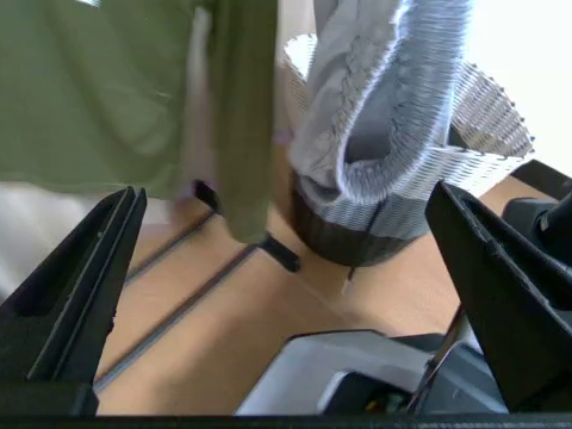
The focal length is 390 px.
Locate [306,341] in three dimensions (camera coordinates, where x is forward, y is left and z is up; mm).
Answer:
(659, -32, -213)

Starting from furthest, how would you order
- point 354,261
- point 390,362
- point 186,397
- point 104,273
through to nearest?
point 354,261 → point 186,397 → point 390,362 → point 104,273

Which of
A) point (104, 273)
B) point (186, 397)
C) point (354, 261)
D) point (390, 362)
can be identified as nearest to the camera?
point (104, 273)

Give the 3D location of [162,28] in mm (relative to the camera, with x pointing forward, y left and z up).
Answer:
(382, 125, 188)

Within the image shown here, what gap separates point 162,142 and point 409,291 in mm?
757

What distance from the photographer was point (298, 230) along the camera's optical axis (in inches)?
40.93

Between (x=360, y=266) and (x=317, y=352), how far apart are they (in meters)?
0.412

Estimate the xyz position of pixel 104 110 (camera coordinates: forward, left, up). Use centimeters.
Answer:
(46.4, 22.6, 12.9)

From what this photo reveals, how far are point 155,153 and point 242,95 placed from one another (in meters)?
0.167

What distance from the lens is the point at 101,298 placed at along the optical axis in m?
0.107

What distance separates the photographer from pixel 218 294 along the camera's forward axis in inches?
36.96

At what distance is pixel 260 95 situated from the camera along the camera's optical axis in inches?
17.52

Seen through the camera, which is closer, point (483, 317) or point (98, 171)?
point (483, 317)

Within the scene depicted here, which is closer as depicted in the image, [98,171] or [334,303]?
[98,171]

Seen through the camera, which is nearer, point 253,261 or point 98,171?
point 98,171

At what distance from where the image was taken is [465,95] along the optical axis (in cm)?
94.2

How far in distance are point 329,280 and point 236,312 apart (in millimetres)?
252

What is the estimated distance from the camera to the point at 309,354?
643 millimetres

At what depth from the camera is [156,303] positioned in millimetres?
905

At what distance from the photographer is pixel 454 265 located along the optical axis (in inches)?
5.47

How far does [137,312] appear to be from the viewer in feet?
2.900

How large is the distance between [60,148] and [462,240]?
1.765 ft

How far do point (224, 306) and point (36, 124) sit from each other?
587 mm
